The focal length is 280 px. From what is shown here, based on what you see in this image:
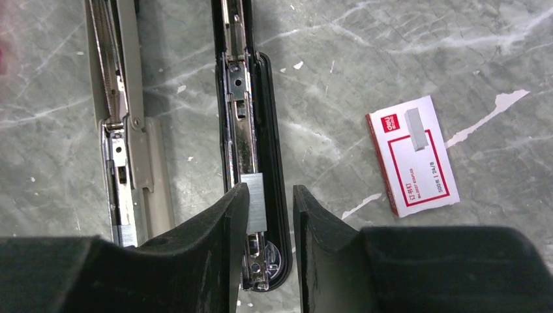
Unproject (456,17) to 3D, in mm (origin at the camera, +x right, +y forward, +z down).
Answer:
(114, 182, -89)

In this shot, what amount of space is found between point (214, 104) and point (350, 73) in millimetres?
94

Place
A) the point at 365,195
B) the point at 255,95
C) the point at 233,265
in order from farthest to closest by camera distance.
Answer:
1. the point at 365,195
2. the point at 255,95
3. the point at 233,265

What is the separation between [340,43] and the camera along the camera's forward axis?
0.188m

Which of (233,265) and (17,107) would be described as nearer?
(233,265)

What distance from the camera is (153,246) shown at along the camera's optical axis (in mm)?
70

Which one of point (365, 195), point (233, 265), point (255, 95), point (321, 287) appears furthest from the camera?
point (365, 195)

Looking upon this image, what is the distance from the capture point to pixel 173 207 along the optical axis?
0.198m

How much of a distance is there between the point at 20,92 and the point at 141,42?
0.100 meters

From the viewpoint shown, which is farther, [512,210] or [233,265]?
[512,210]

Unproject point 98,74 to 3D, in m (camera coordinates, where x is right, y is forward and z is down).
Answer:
(-0.113, 0.173, -0.050)

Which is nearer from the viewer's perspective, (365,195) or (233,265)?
(233,265)

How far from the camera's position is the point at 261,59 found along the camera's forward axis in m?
0.181

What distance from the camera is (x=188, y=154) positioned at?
19.7cm

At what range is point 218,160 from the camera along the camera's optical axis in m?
0.195

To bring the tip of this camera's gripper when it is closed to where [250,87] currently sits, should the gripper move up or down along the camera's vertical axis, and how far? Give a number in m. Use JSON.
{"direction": "up", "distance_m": 0.057}

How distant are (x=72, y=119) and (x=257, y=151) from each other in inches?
5.60

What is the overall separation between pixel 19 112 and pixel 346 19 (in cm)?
24.4

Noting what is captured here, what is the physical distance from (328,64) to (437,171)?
3.82 inches

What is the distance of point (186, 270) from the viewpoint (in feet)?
0.179

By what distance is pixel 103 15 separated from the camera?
0.174m

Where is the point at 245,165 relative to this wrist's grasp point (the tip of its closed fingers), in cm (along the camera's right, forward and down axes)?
(-1.5, 1.7, -1.2)

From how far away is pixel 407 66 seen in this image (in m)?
0.184

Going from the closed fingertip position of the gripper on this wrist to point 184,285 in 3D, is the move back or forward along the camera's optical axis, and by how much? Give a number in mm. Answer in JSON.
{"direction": "back", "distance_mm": 95}

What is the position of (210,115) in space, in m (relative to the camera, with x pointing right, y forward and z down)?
(-0.049, 0.195, -0.027)

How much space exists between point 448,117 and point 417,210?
0.064 meters

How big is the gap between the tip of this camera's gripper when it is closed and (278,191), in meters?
0.035
